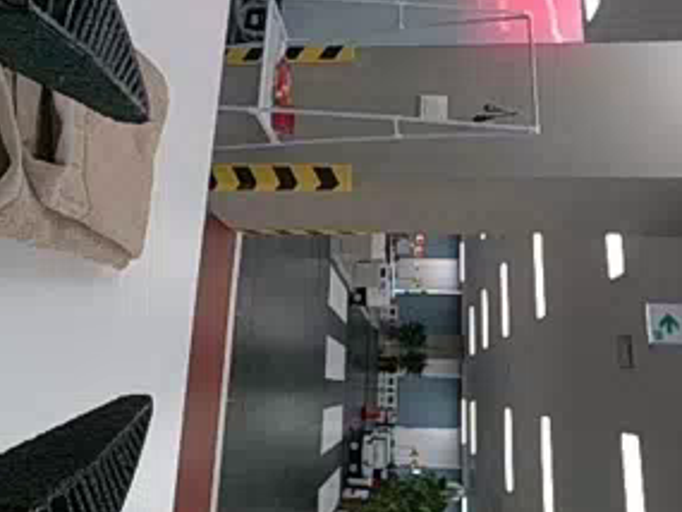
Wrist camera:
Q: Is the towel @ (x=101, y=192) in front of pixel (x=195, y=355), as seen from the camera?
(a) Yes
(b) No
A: (a) Yes
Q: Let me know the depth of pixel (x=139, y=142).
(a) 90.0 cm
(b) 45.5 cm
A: (b) 45.5 cm
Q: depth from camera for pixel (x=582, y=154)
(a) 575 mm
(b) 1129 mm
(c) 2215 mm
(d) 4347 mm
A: (c) 2215 mm
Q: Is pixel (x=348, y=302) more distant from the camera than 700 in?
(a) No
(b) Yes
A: (a) No
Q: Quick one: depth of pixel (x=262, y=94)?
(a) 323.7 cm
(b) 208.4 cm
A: (b) 208.4 cm
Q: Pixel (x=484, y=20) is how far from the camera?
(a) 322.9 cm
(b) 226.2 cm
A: (b) 226.2 cm
